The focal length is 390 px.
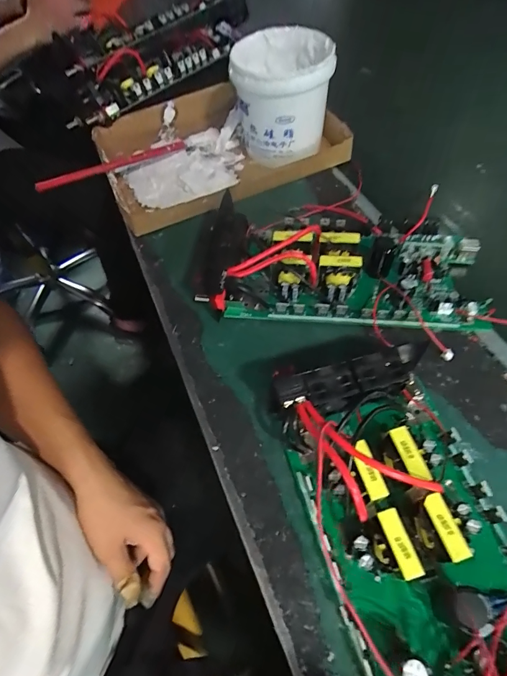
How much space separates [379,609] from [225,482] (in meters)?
0.14

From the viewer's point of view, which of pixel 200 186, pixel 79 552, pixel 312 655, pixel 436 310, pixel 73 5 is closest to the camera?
pixel 312 655

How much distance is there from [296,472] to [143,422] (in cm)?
100.5

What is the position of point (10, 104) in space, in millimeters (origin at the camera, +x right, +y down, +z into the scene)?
(-613, -589, 995)

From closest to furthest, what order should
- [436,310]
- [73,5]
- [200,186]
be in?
[436,310]
[200,186]
[73,5]

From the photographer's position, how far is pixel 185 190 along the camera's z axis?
0.52 metres

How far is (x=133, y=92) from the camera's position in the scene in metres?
0.58

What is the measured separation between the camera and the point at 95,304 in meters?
1.28

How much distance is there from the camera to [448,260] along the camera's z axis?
421mm

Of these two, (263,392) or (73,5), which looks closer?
(263,392)

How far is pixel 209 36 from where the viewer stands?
0.65 m

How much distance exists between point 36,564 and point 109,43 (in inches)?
27.00

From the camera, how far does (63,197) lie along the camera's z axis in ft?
3.74

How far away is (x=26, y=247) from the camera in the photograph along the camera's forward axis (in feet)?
4.03

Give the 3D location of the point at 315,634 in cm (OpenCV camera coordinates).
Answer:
(4.2, 20.0, 26.6)

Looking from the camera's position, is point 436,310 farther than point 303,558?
Yes

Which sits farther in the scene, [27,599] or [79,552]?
[79,552]

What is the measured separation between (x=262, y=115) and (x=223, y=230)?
180mm

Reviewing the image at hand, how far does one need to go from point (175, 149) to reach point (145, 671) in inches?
25.28

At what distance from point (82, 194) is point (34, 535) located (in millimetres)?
1017

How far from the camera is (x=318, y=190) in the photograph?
52.3cm

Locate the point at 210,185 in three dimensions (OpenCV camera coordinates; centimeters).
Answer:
(-5.6, -19.8, 51.2)

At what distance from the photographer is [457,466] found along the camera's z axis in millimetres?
304
